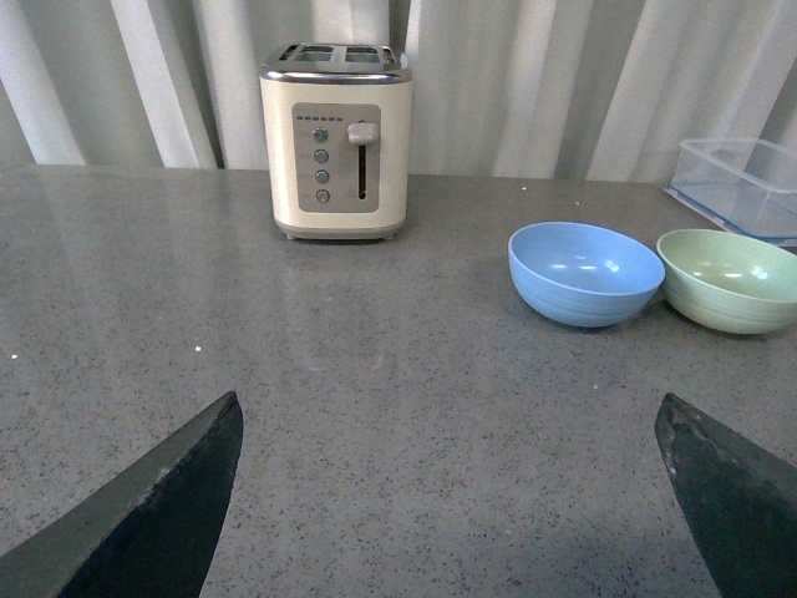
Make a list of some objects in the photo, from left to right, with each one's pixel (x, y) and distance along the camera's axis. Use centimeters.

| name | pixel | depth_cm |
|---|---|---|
| cream toaster | [338, 117] | 47.1 |
| blue bowl | [574, 274] | 49.3 |
| light green bowl | [732, 283] | 48.6 |
| clear plastic container | [745, 186] | 61.4 |

